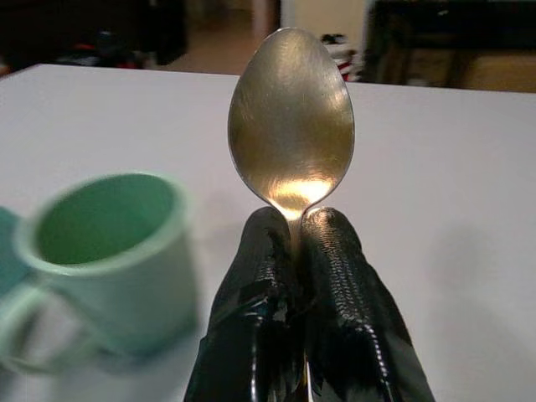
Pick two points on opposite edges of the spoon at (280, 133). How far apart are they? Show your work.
Physical size ≈ 4.4 cm
Edges: (230, 105), (346, 171)
Apparent size = √((346 - 230)² + (171 - 105)²) = 133 px
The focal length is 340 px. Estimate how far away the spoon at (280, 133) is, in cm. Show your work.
Depth = focal length × physical size / apparent size = 340 × 4.4 / 133 = 11.2 cm
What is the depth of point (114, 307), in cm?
18.6
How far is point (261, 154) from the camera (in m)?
0.113
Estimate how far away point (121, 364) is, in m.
0.207
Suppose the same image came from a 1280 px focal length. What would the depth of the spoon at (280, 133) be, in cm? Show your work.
Depth = focal length × physical size / apparent size = 1280 × 4.4 / 133 = 42.3 cm
